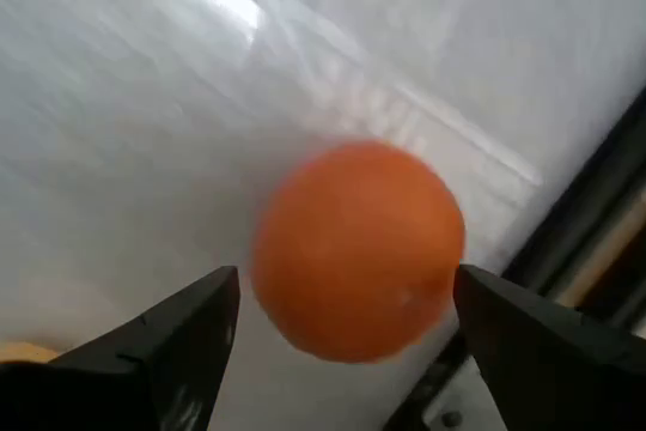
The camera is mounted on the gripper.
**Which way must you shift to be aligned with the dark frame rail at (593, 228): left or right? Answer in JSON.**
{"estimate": "right"}

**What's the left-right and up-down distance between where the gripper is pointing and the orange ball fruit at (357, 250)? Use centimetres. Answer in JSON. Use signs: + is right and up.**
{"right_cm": 0.3, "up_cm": 0.5}

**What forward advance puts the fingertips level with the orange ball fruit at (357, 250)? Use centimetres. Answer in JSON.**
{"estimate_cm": 1.0}

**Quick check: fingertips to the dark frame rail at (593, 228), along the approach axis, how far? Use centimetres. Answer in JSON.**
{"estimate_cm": 8.8}

